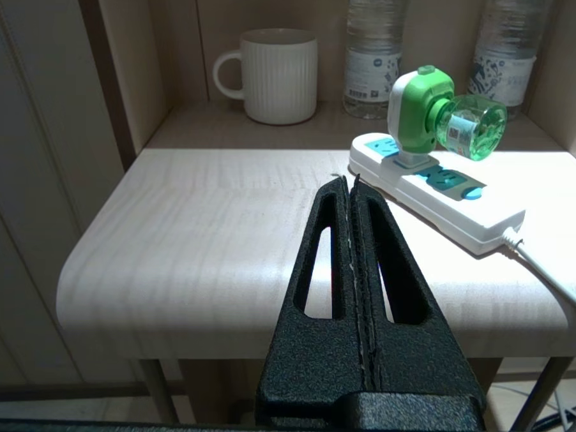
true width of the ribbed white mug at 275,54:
125 millimetres
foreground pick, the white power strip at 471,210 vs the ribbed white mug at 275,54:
the white power strip
